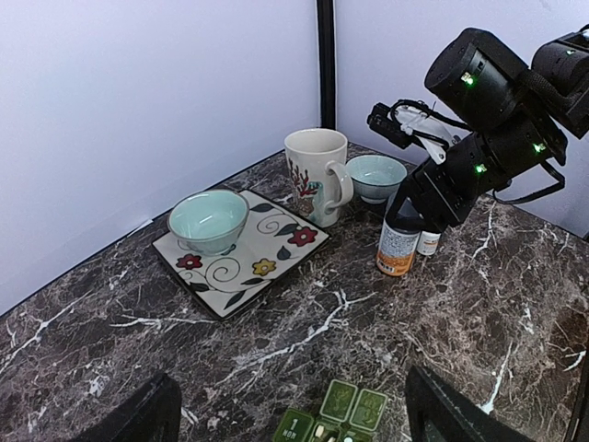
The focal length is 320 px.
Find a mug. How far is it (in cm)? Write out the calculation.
Position in the image: (319, 206)
Opposite edges: (314, 129), (326, 226)
Span in the image = √((326 - 314)² + (226 - 129)²) = 98 px
Real span ≈ 15.5 cm
Distance = focal length · real span / span in the image = 320 · 15.5 / 98 = 50.6 cm
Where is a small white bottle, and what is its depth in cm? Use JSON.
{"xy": [428, 241], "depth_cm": 42.2}
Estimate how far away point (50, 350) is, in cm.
33.5
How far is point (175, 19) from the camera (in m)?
0.45
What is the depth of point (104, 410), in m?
0.28
